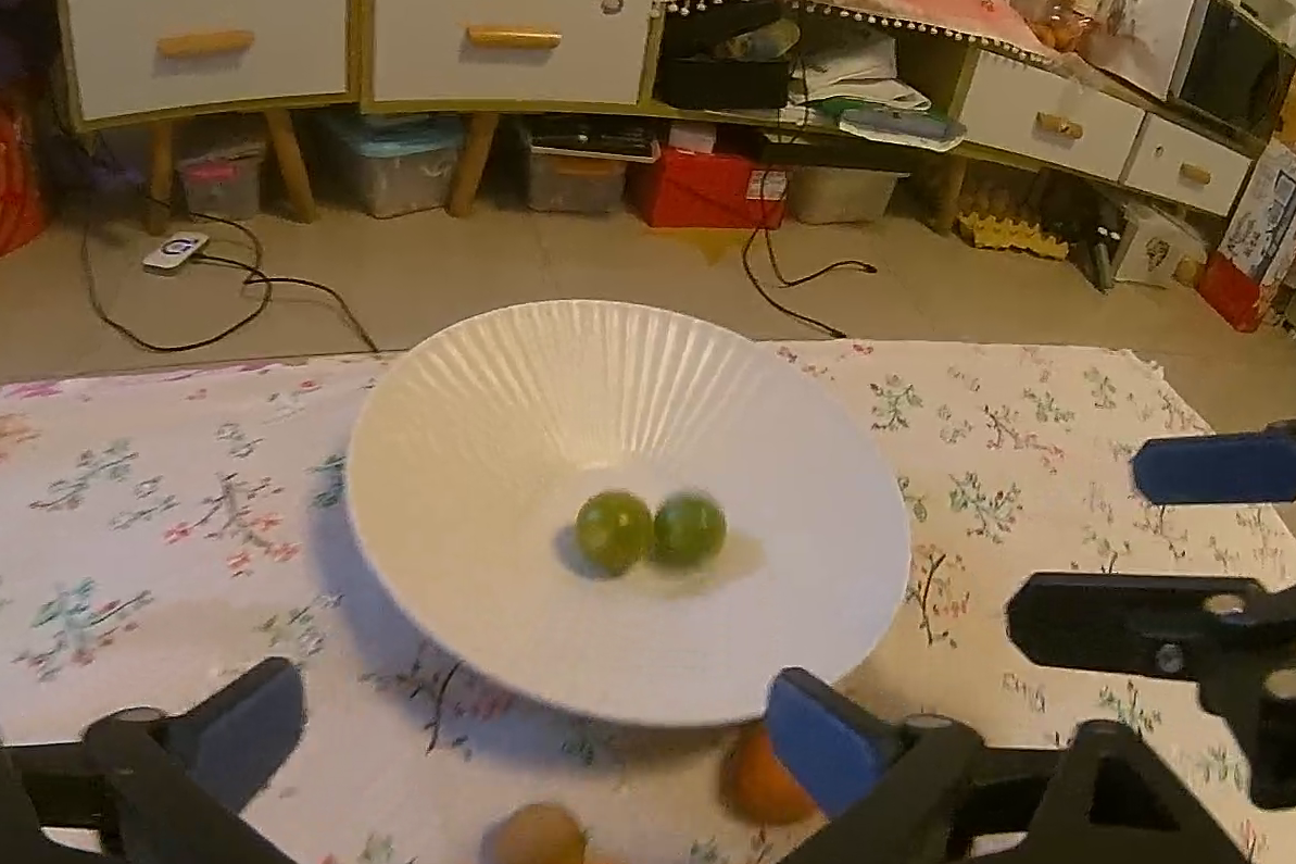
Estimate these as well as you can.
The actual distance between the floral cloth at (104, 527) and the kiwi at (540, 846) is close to 21.4 cm.
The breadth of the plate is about 20.9 cm.
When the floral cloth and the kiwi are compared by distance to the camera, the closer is the kiwi.
